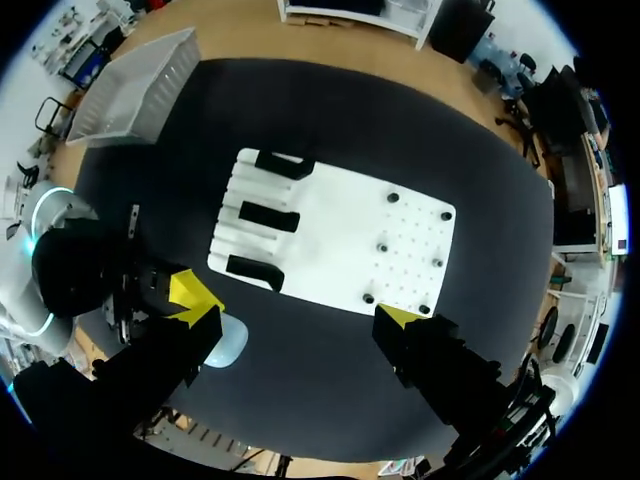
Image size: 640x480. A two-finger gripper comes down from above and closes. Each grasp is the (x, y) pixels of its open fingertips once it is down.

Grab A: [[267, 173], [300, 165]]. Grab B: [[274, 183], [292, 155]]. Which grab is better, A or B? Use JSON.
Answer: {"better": "B", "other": "too_narrow"}

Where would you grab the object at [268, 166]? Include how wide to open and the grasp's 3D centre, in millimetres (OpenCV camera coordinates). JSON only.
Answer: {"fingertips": [[280, 185], [291, 153]], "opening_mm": 42, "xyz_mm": [-23, -75, 237]}

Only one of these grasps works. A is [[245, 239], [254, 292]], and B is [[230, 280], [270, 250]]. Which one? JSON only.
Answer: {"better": "A", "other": "blocked"}

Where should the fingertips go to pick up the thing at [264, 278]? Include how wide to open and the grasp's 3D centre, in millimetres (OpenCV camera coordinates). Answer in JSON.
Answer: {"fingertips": [[255, 287], [263, 252]], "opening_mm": 42, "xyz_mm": [-53, 41, 233]}

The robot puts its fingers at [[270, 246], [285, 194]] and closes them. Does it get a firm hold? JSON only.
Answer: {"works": true}

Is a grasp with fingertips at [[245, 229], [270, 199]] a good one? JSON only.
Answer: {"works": true}

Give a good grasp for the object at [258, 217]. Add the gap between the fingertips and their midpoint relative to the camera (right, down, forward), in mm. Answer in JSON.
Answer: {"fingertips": [[266, 236], [276, 200]], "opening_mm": 42, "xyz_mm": [-39, -17, 235]}

